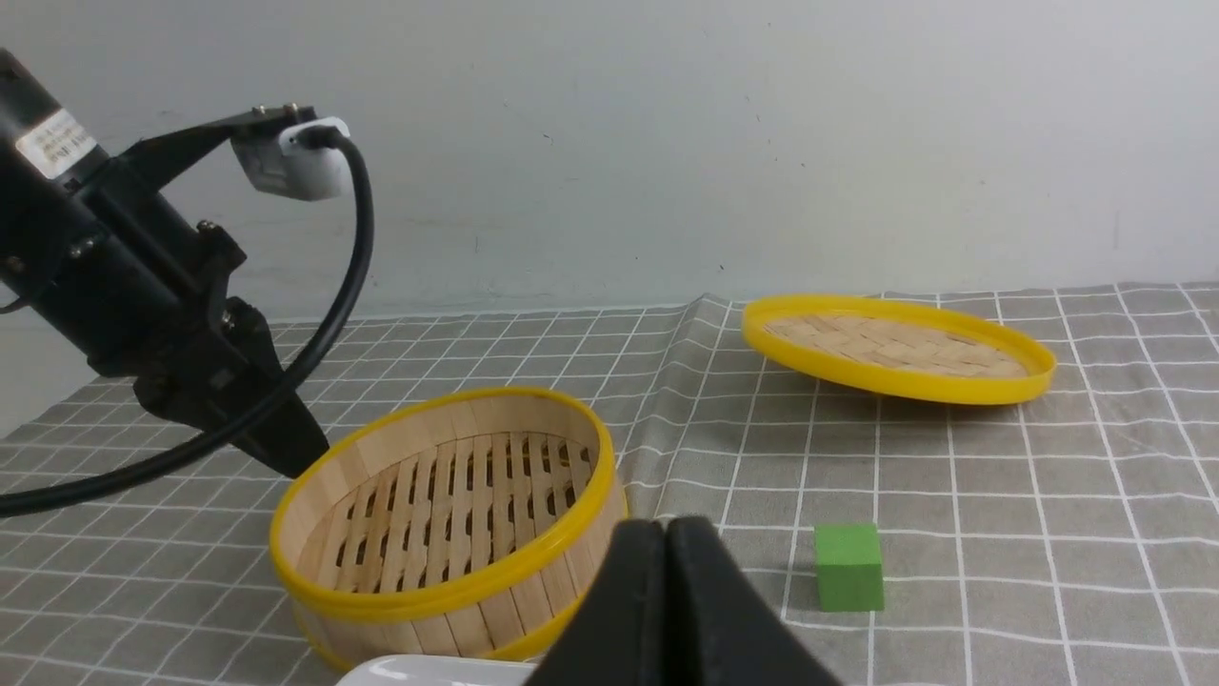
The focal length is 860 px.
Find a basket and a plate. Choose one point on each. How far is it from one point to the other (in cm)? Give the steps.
Basket: at (446, 520), depth ≈ 58.7 cm
Plate: at (882, 346), depth ≈ 66.5 cm
Difference in the image plane ≈ 34.1 cm
Depth difference = 66.5 - 58.7 = 7.8 cm
Straight-line distance = sqrt(difference in the image plane^2 + depth difference^2) = sqrt(34.1^2 + 7.8^2) = 35.0 cm
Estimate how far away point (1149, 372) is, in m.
0.639
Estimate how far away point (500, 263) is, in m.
0.937
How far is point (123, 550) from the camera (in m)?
0.679
